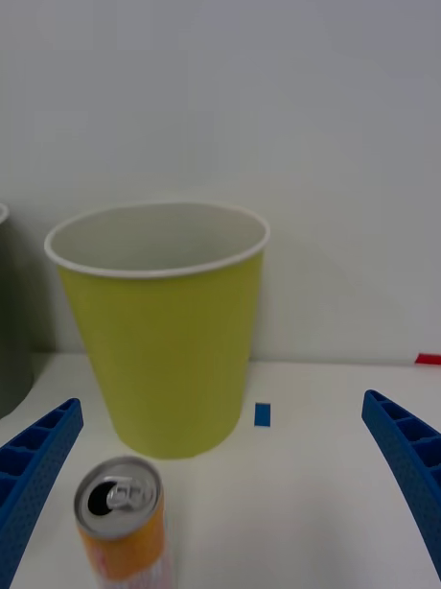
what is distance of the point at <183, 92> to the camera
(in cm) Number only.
38.9
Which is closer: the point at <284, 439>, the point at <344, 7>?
point at <344, 7>
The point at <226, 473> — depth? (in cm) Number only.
38.3
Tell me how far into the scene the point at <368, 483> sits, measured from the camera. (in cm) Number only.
37.1
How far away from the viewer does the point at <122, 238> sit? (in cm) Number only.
43.3
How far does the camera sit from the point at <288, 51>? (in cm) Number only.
36.4
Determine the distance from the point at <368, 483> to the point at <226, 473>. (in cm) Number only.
14.2
